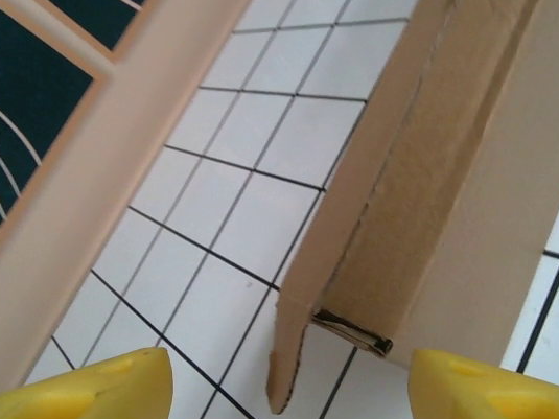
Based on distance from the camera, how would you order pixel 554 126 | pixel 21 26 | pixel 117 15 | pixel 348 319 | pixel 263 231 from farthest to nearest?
pixel 117 15, pixel 21 26, pixel 263 231, pixel 554 126, pixel 348 319

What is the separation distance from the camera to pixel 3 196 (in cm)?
51.0

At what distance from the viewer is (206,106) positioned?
0.574 metres

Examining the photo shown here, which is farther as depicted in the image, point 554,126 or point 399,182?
point 554,126

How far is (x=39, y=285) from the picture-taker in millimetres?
558

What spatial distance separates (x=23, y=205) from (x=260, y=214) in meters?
0.325

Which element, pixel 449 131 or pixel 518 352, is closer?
pixel 449 131

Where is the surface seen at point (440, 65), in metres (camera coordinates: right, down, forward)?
(0.060, -0.054, 0.155)

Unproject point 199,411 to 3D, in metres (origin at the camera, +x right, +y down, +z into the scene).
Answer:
(-0.070, 0.176, 0.356)

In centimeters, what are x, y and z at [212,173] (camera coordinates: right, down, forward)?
(-8.0, -4.2, 49.6)

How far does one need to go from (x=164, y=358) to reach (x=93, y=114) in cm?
54.3

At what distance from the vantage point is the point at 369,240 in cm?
14.3

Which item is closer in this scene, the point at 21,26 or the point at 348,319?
the point at 348,319

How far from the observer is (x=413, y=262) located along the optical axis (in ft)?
0.466

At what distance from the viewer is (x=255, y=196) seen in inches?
17.10

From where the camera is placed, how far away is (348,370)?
0.972 feet

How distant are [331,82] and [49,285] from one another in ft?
1.514

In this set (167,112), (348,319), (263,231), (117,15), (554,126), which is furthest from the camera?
(167,112)

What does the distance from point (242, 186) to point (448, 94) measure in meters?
0.318

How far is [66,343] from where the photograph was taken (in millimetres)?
521

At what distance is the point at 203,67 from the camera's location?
24.66 inches

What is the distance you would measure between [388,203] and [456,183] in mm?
26

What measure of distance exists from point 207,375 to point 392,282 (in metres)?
0.280
